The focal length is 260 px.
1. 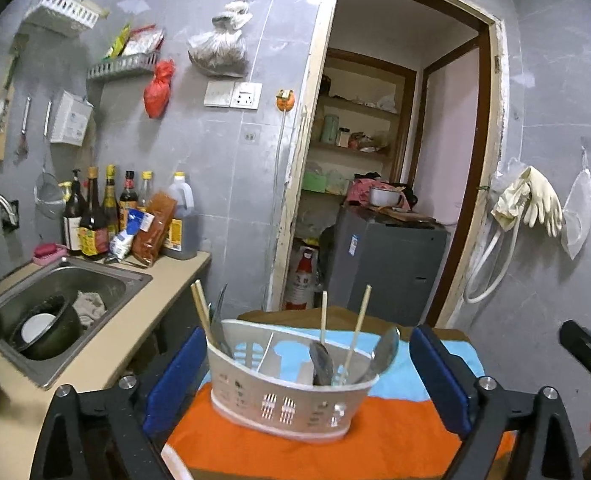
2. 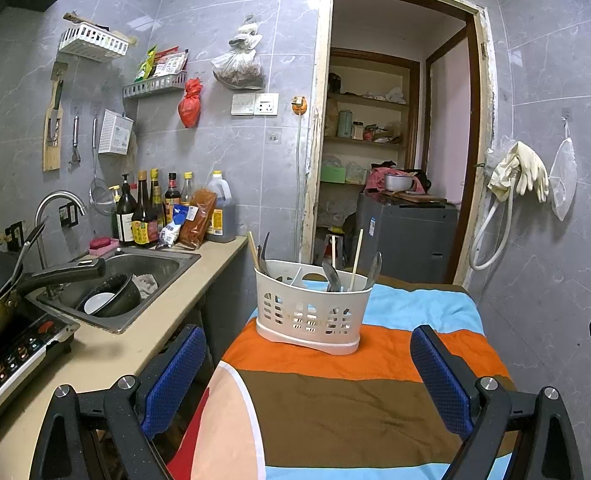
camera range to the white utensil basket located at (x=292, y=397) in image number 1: 9.1 inches.
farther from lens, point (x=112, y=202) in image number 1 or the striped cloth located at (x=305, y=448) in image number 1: Point (x=112, y=202) in image number 1.
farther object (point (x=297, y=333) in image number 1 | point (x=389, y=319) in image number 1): Point (x=389, y=319) in image number 1.
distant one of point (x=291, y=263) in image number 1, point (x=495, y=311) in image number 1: Point (x=291, y=263) in image number 1.
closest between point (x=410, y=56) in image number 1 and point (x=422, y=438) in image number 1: Point (x=422, y=438) in image number 1.
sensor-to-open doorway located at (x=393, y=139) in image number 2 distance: 81.5 inches.
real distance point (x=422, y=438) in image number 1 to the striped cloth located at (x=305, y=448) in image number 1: 6.9 inches.
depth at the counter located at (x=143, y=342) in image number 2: 15.1 inches.
